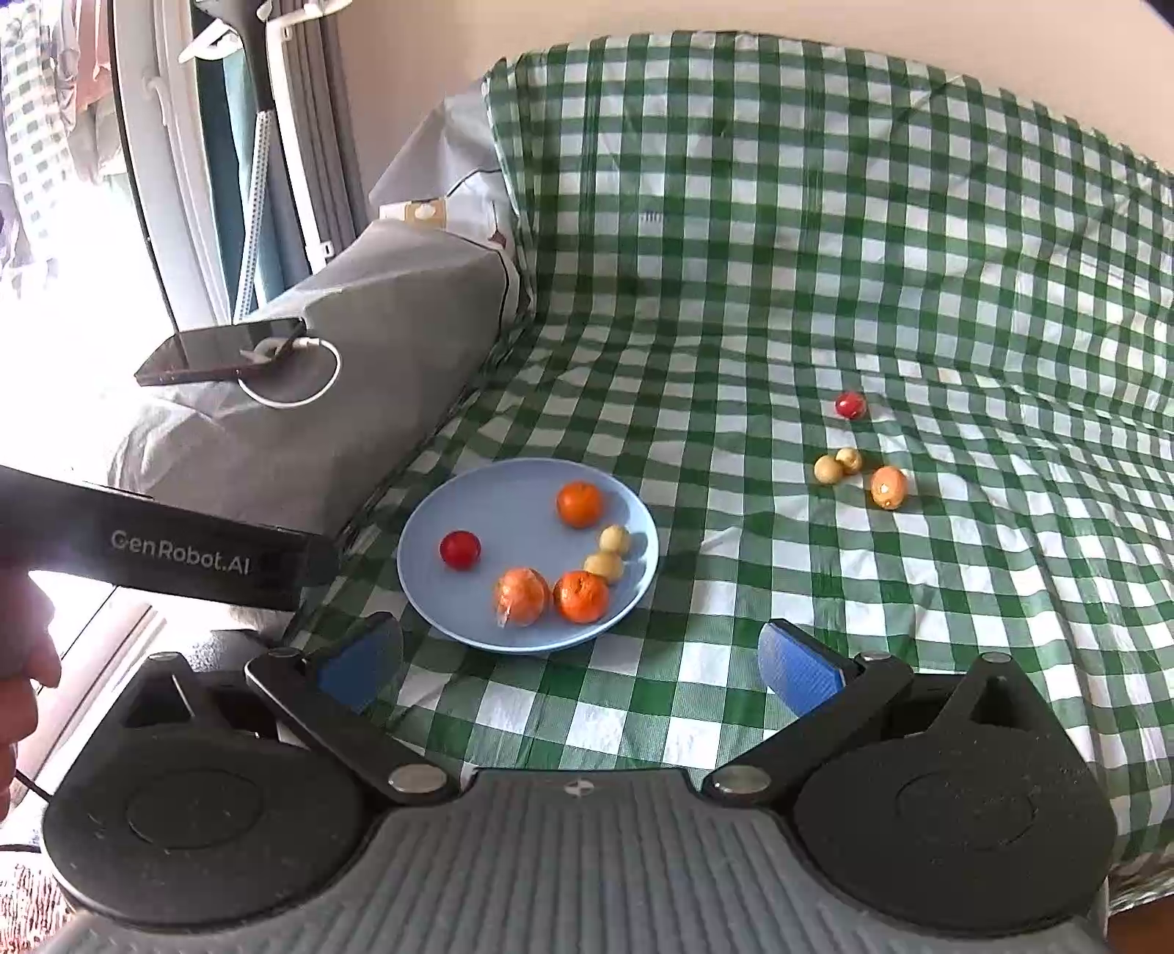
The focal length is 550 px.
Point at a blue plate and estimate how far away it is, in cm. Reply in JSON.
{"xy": [434, 588], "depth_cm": 38.9}
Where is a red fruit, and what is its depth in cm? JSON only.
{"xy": [851, 403], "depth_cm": 54.4}
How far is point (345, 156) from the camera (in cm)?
88.7
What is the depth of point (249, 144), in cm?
63.6
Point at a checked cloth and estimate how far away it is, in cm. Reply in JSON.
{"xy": [843, 293], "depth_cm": 63.6}
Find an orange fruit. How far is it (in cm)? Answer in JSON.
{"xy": [888, 488], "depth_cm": 44.4}
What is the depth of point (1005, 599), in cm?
36.2
